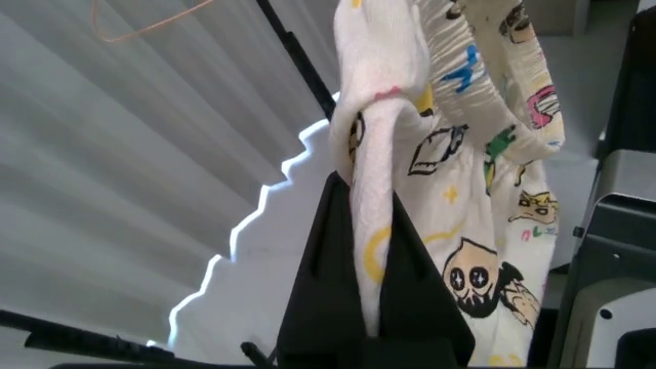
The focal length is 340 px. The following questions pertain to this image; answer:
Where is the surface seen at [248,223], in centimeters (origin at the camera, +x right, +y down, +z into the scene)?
(-34.4, 17.3, 148.6)

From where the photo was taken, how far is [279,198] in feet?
4.887

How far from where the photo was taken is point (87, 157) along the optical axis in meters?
1.015

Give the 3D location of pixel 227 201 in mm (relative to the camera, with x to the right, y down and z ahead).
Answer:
(-416, 68, 1405)

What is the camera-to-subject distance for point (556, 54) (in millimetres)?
1261

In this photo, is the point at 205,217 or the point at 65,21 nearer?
the point at 65,21

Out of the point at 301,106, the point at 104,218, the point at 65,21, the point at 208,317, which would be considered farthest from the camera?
the point at 301,106

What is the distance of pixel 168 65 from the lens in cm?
110.6

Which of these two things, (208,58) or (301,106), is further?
(301,106)

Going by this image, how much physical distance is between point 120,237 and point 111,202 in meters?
0.133

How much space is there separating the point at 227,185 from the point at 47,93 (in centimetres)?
64.3

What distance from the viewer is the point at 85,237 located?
106.9 centimetres

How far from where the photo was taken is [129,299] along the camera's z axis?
4.020ft

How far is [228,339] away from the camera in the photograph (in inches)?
47.44

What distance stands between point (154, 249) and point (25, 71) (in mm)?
676

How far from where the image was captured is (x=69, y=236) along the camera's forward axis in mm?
1034

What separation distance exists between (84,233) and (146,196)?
0.213m

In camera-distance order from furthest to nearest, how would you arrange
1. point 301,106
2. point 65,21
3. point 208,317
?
point 301,106 → point 208,317 → point 65,21

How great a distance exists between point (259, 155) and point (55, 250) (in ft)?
2.529

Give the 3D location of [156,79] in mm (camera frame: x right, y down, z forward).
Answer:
(-559, -350, 1092)

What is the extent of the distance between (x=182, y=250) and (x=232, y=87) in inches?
26.60

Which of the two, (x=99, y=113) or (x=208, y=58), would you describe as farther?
(x=208, y=58)

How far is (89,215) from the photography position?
3.484 ft
